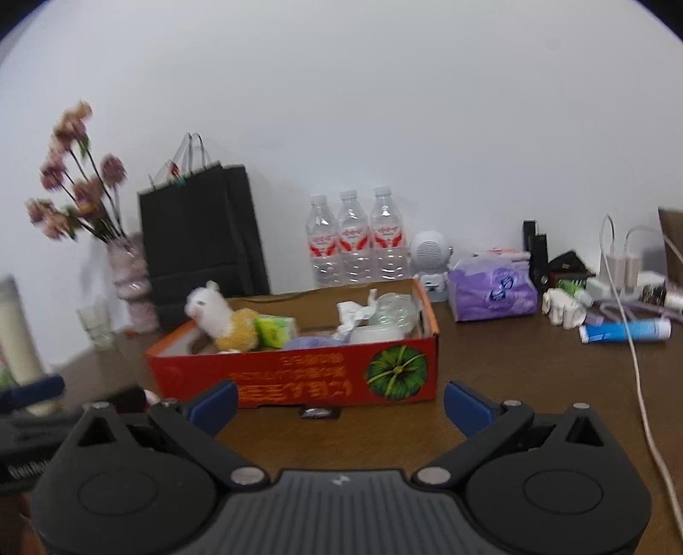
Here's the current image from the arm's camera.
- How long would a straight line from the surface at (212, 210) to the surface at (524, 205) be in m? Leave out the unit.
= 0.619
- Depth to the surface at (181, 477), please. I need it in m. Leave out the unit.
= 0.050
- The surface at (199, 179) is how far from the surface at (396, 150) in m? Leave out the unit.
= 0.387
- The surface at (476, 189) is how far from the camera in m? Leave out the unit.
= 0.562
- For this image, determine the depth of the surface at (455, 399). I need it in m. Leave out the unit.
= 0.118
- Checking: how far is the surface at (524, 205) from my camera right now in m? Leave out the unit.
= 0.553
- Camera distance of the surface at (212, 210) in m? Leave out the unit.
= 0.539
